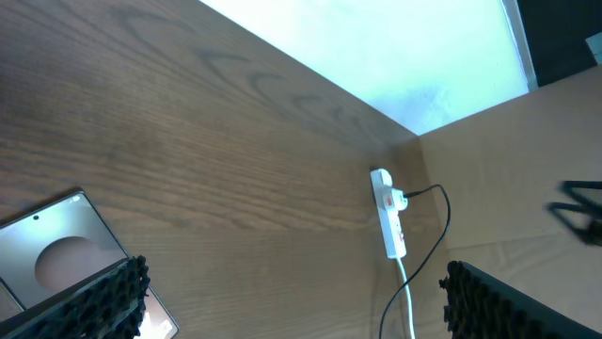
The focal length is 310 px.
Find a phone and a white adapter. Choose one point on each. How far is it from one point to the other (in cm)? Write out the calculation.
Phone: at (59, 244), depth ≈ 25.2 cm
White adapter: at (391, 201), depth ≈ 68.6 cm
Offset across the image ≈ 40.2 cm
Depth offset = 68.6 − 25.2 = 43.4 cm
Straight-line distance = √(offset across the image² + depth offset²) = √(40.2² + 43.4²) = 59.2 cm
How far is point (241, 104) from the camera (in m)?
0.477
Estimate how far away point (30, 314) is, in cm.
6.3
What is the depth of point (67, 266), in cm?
25.2
